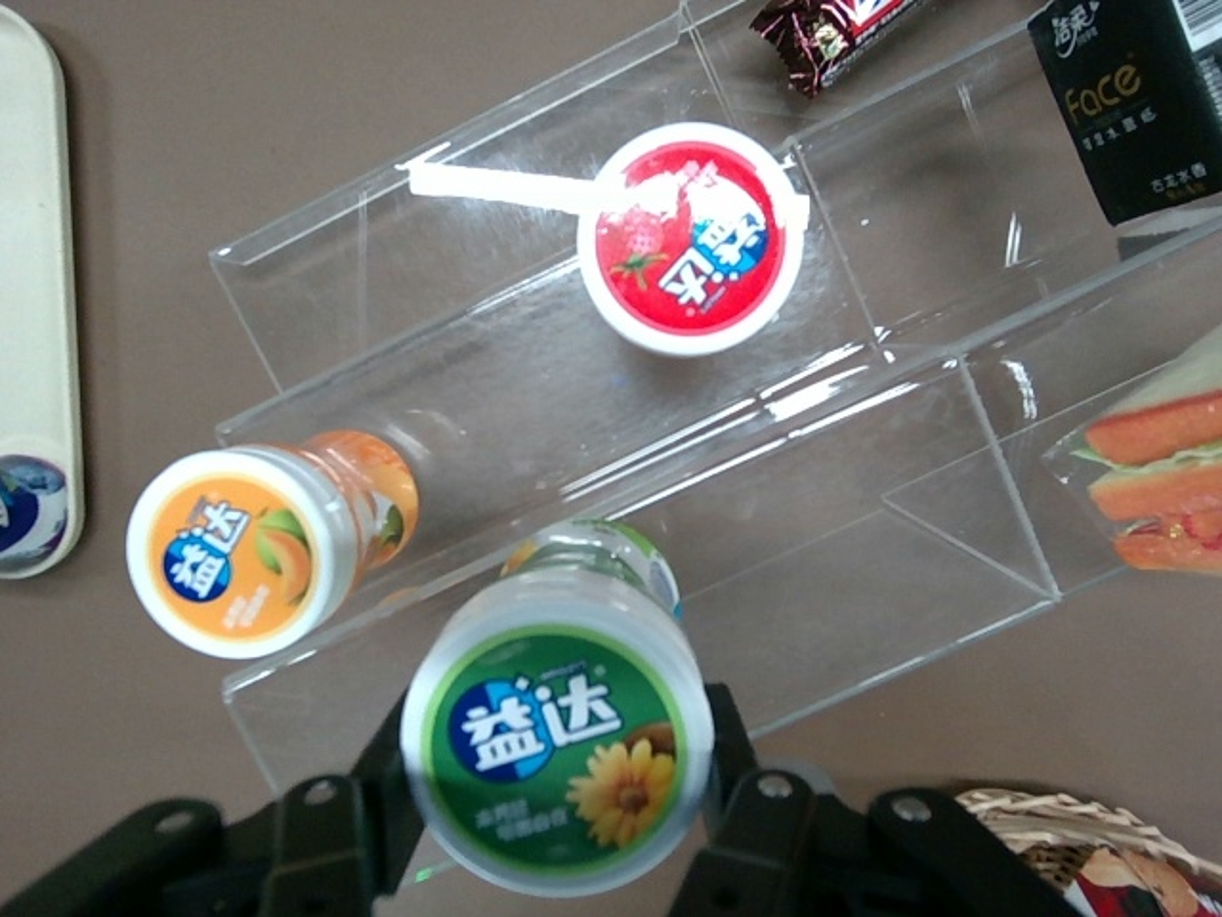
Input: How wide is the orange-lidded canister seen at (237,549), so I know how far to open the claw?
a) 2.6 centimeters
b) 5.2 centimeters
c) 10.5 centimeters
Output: b
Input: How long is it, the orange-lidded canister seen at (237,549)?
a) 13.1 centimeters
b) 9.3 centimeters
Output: b
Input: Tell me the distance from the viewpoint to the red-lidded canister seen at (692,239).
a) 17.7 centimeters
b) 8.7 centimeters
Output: a
